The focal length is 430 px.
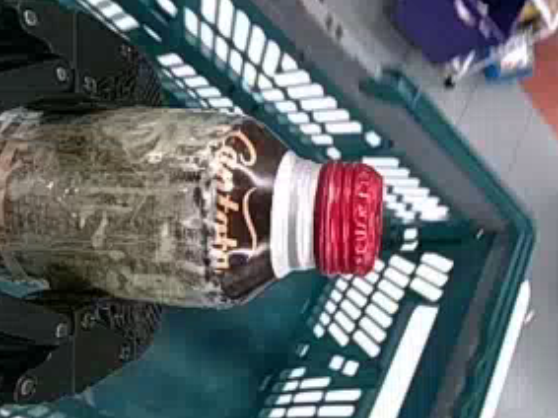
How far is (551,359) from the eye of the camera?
213.6 cm

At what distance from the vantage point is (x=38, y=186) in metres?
0.148

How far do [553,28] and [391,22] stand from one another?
63.0cm

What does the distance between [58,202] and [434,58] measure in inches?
70.18

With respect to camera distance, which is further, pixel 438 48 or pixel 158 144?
pixel 438 48

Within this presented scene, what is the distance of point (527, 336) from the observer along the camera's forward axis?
6.804 feet

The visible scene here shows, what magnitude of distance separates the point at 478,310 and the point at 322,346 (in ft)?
0.582

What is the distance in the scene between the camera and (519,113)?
7.528 ft

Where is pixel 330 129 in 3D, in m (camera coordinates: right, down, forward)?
(0.041, -0.064, 0.337)

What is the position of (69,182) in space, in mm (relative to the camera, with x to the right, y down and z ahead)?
(-67, -9, 145)

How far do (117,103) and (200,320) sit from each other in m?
0.323

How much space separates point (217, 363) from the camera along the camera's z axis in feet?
1.467

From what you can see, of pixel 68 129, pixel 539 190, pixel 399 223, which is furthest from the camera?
pixel 539 190

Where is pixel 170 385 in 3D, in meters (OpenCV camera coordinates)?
(-0.104, 0.171, 0.426)

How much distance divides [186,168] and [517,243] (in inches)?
10.62

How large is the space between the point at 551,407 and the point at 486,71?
1.774m

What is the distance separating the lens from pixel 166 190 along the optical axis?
0.435ft

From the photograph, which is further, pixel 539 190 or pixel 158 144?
pixel 539 190

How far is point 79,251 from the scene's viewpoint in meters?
0.143

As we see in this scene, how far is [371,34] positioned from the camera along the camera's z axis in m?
1.736

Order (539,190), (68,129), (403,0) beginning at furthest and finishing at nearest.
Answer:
(539,190), (403,0), (68,129)

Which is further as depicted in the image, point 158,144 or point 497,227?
point 497,227

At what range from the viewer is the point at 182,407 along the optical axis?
429 millimetres
